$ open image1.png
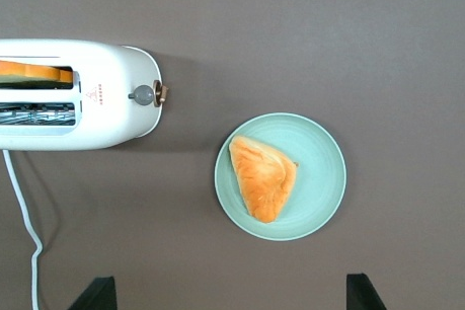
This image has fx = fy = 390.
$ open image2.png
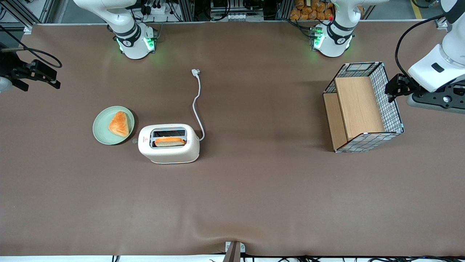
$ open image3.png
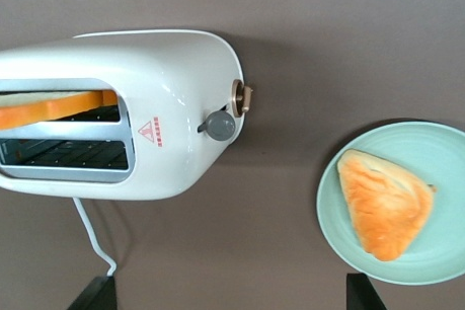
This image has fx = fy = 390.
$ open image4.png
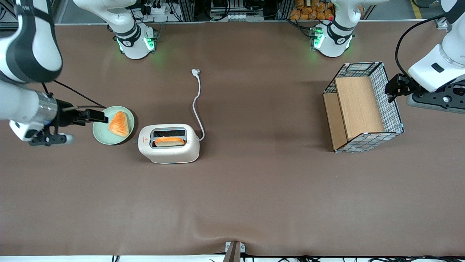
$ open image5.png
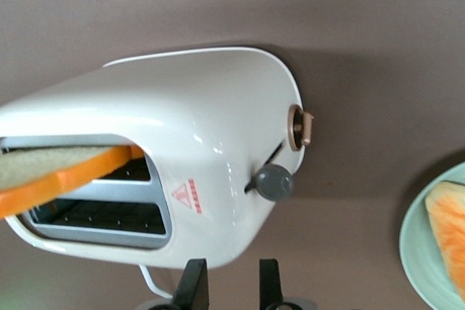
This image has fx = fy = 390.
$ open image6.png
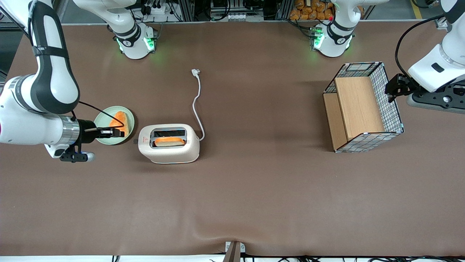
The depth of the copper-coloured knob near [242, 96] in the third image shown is 40.4 cm.
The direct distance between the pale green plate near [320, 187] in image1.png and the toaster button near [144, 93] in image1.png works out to 30.6 cm.
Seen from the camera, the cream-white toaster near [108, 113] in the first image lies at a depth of 44.7 cm.
